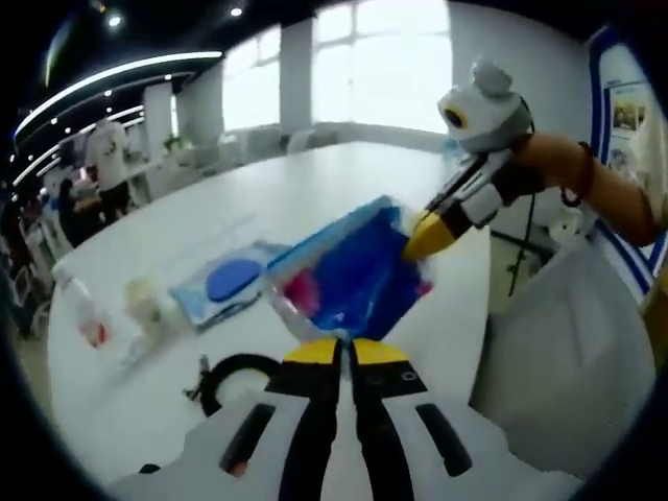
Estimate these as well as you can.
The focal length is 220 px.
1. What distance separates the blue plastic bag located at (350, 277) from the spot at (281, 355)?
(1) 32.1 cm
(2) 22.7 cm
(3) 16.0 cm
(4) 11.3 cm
3
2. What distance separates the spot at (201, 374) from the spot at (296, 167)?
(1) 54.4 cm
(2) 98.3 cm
2
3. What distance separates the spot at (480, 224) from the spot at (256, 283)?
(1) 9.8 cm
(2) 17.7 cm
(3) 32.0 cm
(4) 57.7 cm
3
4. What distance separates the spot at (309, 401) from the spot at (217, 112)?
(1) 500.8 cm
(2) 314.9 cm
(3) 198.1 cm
1
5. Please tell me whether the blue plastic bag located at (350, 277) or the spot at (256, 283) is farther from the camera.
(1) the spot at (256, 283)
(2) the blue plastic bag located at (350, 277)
1
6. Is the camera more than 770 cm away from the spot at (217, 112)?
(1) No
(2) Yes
1
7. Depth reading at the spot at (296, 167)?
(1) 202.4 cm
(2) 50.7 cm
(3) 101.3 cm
3
